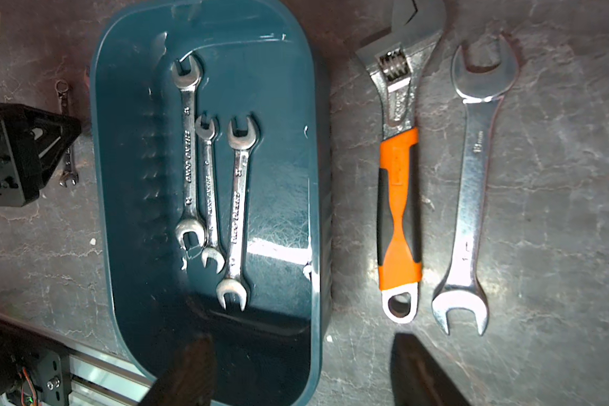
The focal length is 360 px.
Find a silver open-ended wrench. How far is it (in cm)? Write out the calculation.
Location: (230, 287)
Edge pixels: (231, 296), (241, 135)
Size in pixels = √((241 − 231)² + (296 − 135)²) = 161 px
Physical size ≈ 12.3 cm
Distance from the camera = focal length × physical size / size in pixels = 360 × 12.3 / 161 = 27.5 cm
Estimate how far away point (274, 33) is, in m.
0.256
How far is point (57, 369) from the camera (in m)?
0.398
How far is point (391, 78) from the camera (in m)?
0.223
